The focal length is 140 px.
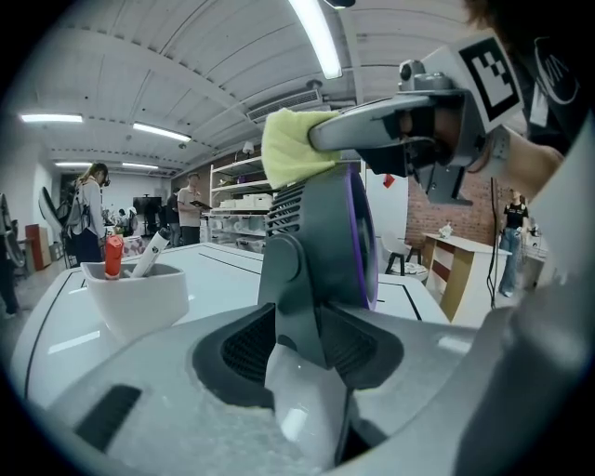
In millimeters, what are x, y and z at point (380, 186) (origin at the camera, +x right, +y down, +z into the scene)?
(1047, -610, 1553)

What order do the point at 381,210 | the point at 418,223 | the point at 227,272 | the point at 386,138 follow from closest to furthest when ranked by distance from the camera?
the point at 386,138 → the point at 227,272 → the point at 381,210 → the point at 418,223

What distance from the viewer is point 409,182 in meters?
1.875

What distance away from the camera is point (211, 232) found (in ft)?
9.027

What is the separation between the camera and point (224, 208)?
8.487 ft

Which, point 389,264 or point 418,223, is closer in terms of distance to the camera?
point 389,264

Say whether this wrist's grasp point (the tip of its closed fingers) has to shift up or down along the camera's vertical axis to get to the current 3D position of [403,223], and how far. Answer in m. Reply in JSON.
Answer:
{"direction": "up", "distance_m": 0.200}

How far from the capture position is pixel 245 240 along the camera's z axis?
7.597 feet

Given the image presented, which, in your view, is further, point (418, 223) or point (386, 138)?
point (418, 223)

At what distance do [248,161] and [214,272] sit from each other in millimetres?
2500

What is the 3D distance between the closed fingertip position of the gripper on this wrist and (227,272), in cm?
27.0

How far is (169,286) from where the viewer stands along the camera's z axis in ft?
0.434

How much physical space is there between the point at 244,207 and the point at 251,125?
78.75 inches

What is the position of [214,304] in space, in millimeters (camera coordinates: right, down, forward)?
(-131, 110, 193)

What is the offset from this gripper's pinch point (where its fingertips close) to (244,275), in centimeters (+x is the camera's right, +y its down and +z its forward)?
(-12.6, 3.9, 19.4)

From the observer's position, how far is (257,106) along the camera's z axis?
77.88 inches

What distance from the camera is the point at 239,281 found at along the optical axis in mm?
277

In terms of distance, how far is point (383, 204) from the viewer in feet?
5.167

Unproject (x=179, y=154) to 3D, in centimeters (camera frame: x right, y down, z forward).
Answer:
(-375.1, -259.6, 338.9)

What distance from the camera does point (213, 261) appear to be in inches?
14.78

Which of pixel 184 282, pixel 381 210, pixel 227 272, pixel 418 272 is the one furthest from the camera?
pixel 381 210

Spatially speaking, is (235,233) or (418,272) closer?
(418,272)

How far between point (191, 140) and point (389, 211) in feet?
15.373

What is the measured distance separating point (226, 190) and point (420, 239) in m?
3.768

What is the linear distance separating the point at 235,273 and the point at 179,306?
16.8cm

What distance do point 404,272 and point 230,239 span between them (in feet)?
9.228

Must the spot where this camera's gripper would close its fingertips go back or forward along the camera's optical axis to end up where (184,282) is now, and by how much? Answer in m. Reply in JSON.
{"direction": "forward", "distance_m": 0.048}
